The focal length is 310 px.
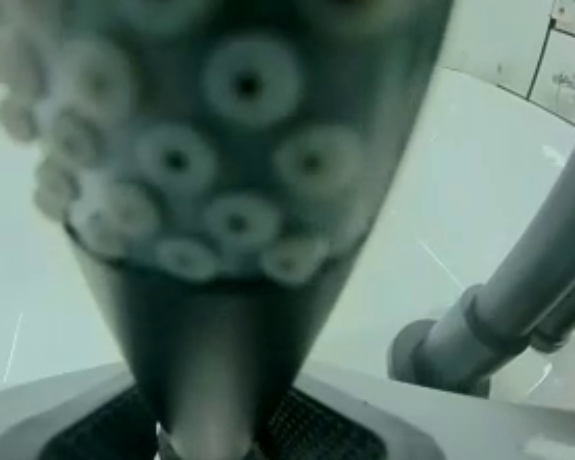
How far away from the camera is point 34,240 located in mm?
561

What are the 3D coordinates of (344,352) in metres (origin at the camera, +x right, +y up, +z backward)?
(0.126, -0.255, -0.656)

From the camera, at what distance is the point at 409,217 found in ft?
3.009

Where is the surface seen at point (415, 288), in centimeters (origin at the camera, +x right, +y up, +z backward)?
(31.4, -14.2, -77.5)

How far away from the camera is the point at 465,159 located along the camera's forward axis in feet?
2.820

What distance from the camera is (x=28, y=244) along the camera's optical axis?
55.2 centimetres

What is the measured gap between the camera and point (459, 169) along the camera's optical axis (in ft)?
2.872

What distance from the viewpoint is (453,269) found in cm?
80.2

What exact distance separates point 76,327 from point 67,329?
18 mm

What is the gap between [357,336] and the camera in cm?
69.4

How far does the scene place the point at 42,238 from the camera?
0.572 meters

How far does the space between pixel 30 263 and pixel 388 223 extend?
3.094ft

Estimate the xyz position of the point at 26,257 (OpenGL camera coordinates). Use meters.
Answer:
(-0.583, -0.073, -0.549)

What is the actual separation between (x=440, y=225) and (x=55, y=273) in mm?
1003

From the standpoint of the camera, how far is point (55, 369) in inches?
17.69
